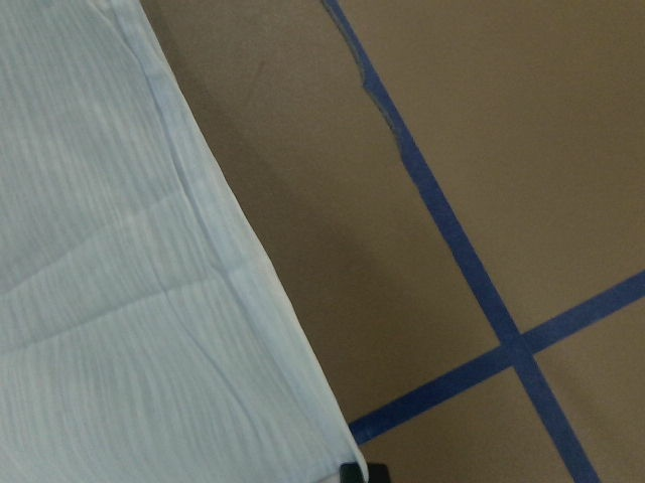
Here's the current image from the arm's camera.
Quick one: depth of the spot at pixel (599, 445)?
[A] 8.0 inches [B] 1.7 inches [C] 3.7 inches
A
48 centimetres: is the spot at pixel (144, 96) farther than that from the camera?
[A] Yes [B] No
B
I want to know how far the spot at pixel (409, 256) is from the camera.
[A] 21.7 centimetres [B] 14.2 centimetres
A
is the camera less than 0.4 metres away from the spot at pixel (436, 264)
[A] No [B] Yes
B
